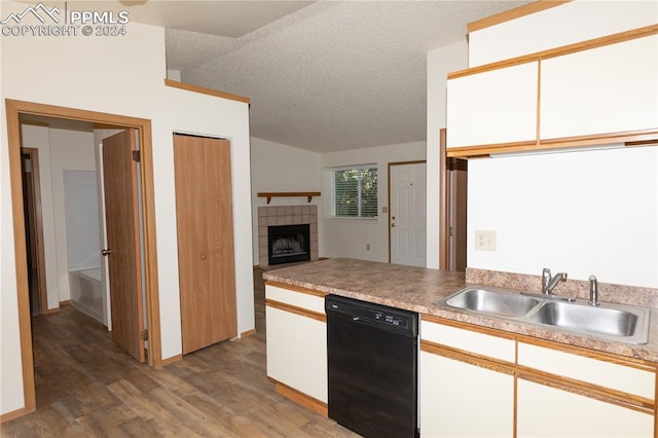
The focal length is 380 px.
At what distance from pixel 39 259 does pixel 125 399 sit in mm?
2998

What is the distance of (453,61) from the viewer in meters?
3.46

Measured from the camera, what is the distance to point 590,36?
73.7 inches

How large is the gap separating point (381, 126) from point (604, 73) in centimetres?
458

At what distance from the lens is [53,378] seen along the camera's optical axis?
3.04 metres

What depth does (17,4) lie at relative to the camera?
7.89 ft

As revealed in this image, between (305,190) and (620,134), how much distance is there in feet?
22.8

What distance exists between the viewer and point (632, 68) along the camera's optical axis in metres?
1.59

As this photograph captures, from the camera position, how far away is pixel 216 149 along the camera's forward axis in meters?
3.63

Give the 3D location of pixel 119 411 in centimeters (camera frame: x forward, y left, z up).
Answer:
(257, 141, -130)

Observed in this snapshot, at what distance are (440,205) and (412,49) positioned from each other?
149 cm

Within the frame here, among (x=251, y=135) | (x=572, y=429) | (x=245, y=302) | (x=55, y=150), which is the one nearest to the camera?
(x=572, y=429)

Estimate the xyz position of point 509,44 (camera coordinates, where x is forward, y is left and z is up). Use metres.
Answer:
(2.11, -1.00, 0.97)

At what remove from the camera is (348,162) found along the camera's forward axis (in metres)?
7.99

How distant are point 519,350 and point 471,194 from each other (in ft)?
3.38

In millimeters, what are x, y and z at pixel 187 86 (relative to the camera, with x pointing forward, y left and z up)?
(3381, 1252, 1170)

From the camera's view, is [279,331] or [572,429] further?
[279,331]

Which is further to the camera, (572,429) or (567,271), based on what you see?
(567,271)

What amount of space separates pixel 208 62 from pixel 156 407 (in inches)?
134

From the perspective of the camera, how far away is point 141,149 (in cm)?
314

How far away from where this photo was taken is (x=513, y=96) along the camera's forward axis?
1881 mm

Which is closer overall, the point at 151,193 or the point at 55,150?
the point at 151,193

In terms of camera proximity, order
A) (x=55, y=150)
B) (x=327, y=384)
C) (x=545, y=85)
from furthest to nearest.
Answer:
(x=55, y=150), (x=327, y=384), (x=545, y=85)
